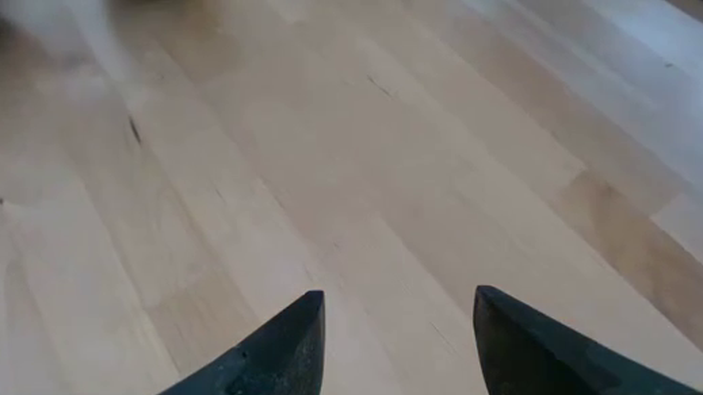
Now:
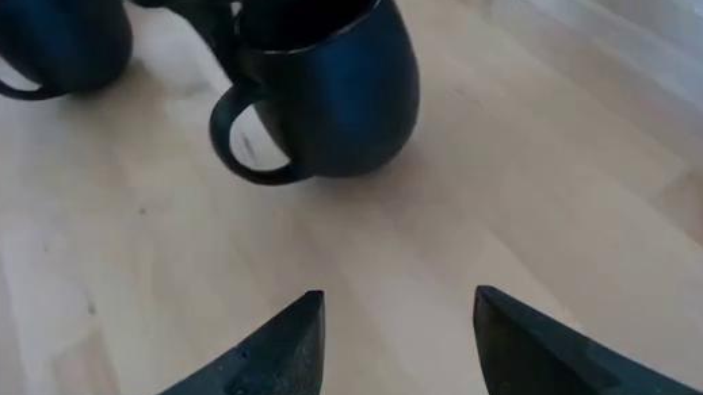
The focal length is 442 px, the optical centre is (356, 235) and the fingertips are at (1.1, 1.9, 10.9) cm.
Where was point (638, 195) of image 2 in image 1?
[536, 195]
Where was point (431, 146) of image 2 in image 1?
[330, 129]
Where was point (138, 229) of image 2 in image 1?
out of view
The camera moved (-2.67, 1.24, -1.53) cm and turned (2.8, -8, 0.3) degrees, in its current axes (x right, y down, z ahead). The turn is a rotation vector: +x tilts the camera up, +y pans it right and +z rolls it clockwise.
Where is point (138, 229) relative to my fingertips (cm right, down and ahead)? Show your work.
Same point in image 1: out of view, so can't triangulate
Depth by eye: about 30.1 cm
Right of the camera = (x - centre x) * depth / focal length = (138 - 356) * 30.1 / 442 = -14.8 cm
Down from the camera = (y - centre y) * depth / focal length = (229 - 235) * 30.1 / 442 = -0.4 cm
From the fingertips = (right, down, depth) - fingertips = (-14.8, -0.4, 30.1) - (1.1, 1.9, 10.9) = (-15.9, -2.3, 19.2) cm
Would the fingertips close on that exact spot? no
